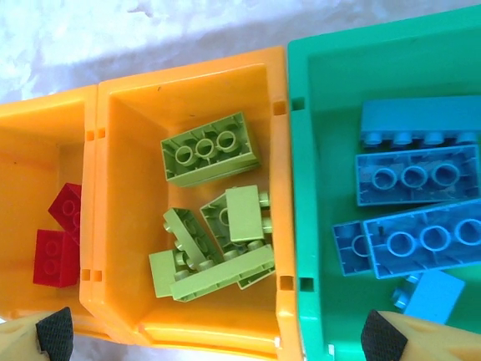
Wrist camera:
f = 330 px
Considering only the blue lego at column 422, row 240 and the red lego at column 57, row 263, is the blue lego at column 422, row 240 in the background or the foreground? The foreground.
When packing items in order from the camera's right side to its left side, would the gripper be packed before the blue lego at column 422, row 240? No.
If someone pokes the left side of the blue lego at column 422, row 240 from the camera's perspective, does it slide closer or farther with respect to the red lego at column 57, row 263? Farther.
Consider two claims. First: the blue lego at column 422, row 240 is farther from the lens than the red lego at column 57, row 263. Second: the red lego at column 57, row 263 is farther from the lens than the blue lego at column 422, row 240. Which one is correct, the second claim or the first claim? The second claim.
